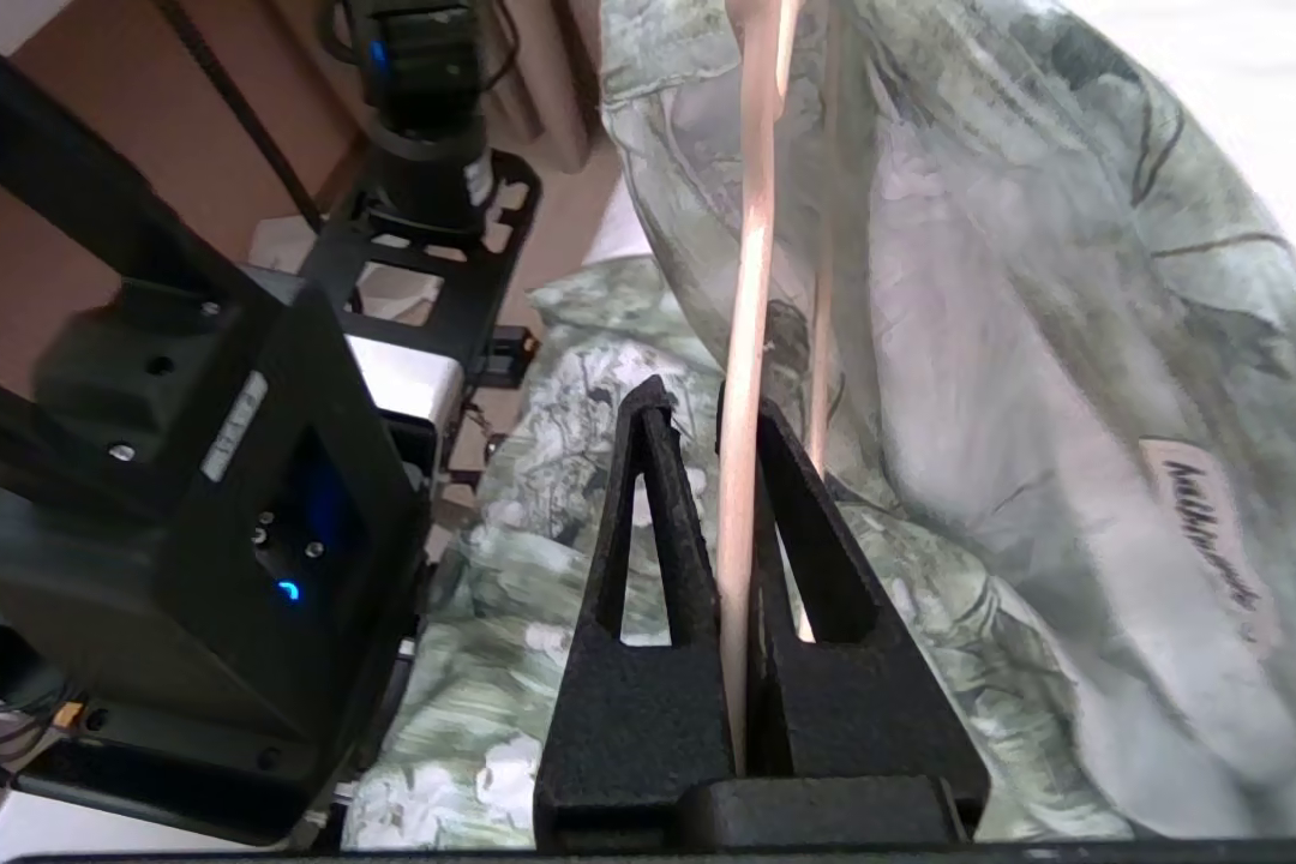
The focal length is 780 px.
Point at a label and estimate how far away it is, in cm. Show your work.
Location: (215, 463)
Edges: (208, 477), (262, 375)
Apparent size = √((262 - 208)² + (477 - 375)²) = 115 px
True size ≈ 4.0 cm
Distance = focal length · true size / apparent size = 780 · 4.0 / 115 = 27.1 cm
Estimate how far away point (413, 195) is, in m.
0.585
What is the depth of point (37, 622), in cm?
27.1
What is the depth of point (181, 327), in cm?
25.7
